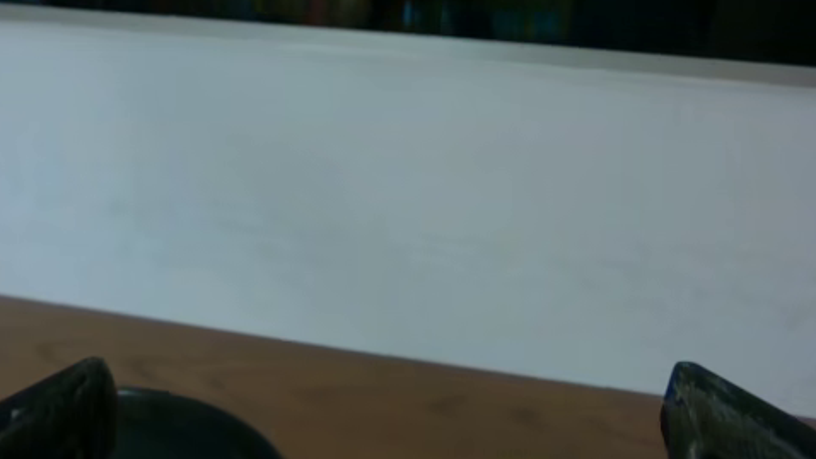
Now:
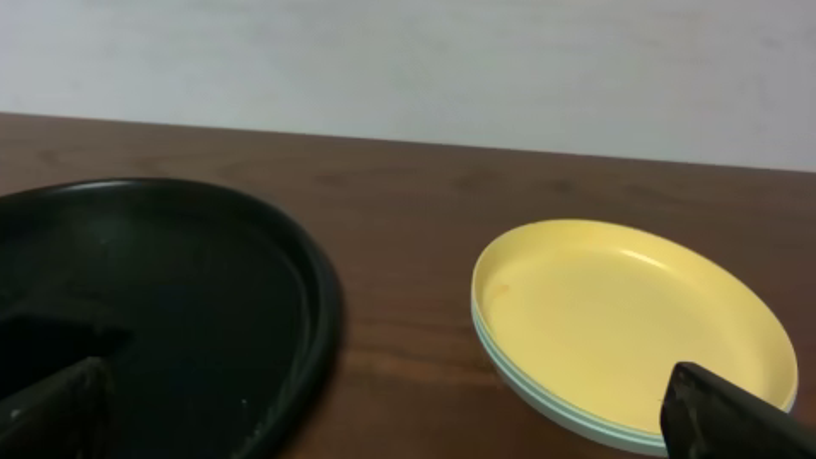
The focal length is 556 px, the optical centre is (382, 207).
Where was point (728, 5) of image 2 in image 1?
[662, 261]
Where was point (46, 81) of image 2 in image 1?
[56, 271]
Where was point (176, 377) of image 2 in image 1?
out of view
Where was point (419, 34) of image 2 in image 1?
[400, 263]
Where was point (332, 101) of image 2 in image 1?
[318, 313]
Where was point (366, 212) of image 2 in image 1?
[342, 436]
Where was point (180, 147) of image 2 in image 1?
[172, 349]
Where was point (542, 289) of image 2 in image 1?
out of view
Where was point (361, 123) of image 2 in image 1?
[342, 334]
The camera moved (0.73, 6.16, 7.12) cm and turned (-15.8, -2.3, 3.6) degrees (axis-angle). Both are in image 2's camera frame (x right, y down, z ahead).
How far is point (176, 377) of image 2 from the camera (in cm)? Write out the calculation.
Match in image 1: out of view, so can't triangulate
Depth by eye ≈ 31.4 cm
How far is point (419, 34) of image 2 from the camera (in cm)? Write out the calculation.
Match in image 1: (400, 263)
Lens distortion: small
Corrected for the turn = (400, 263) rotated by (15.8, 2.3, -3.6) degrees = (421, 107)
Shift in y = 107 − 34 = 73 px
Pixels from centre = 107 − 207 = -100 px
Depth = (focal length × move down − pixels from centre × move ahead) / shift = (556 × 6.16 − (-100) × 7.12) / 73 = (3424.96 − (-712)) / 73 = 4136.96 / 73 = 56.7 cm
